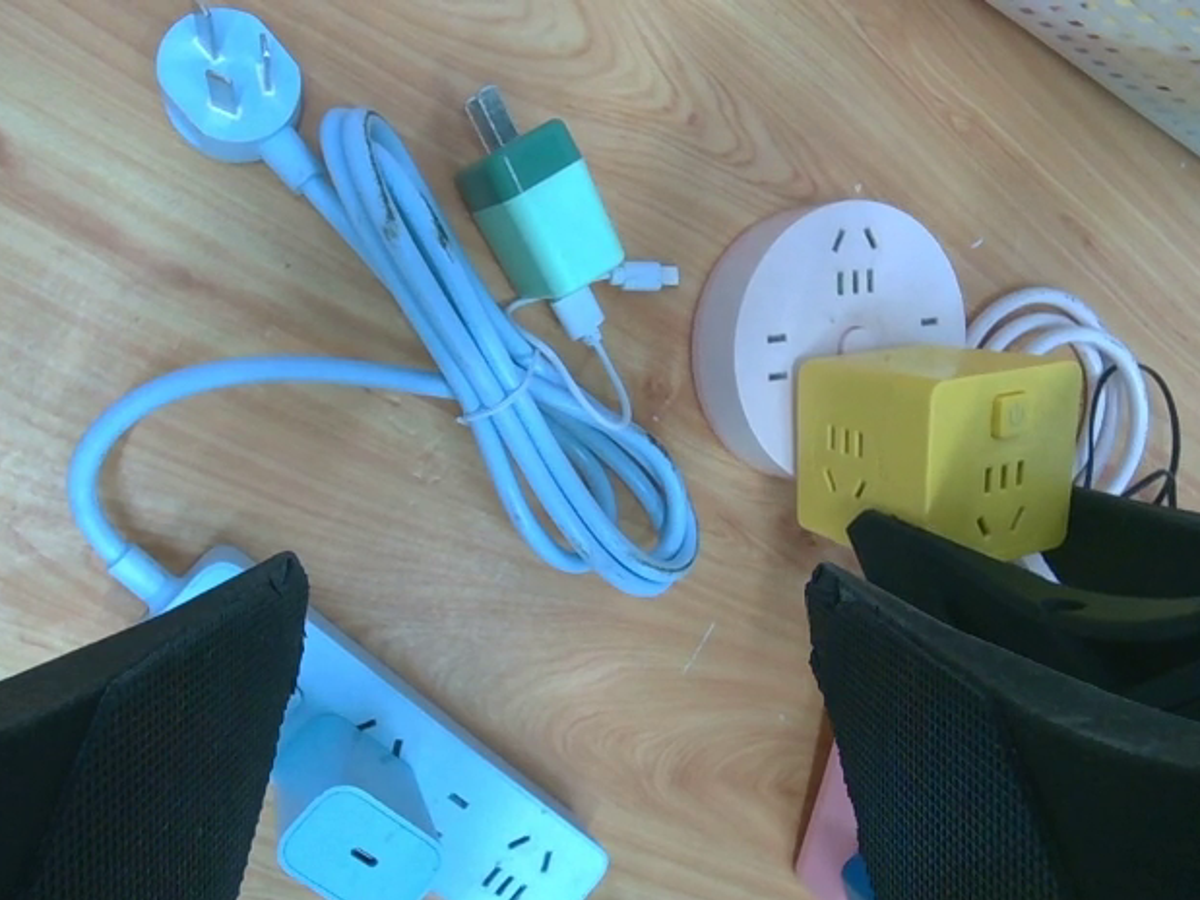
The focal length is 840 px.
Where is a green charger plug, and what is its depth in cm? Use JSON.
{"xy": [526, 185], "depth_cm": 22.9}
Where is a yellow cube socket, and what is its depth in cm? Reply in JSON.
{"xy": [937, 425], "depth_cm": 22.8}
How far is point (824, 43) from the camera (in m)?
0.301
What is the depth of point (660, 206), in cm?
28.9
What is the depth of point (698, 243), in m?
0.296
